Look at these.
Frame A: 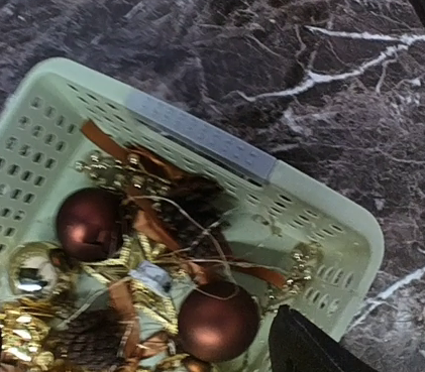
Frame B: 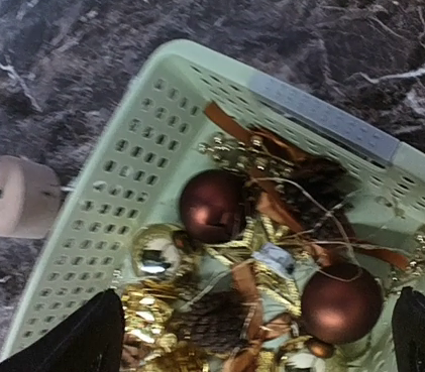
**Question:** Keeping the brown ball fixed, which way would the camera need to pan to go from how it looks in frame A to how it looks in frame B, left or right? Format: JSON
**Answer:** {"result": "left"}

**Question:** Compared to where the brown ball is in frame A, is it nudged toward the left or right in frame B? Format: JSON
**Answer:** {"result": "right"}

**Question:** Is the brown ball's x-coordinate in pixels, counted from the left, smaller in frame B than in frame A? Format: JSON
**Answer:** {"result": "no"}

